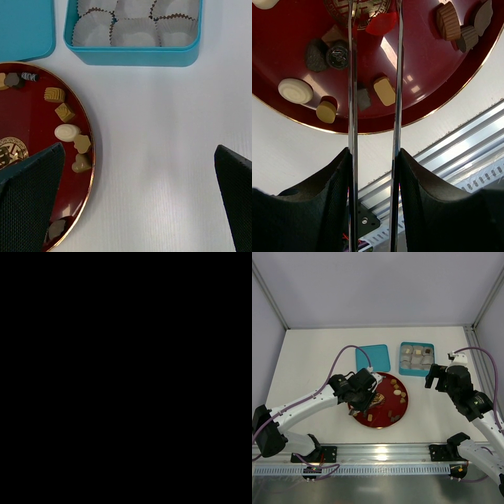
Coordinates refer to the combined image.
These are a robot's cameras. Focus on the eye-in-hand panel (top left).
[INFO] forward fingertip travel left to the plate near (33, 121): 16.5 cm.
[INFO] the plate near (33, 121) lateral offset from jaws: Left 16.8 cm.
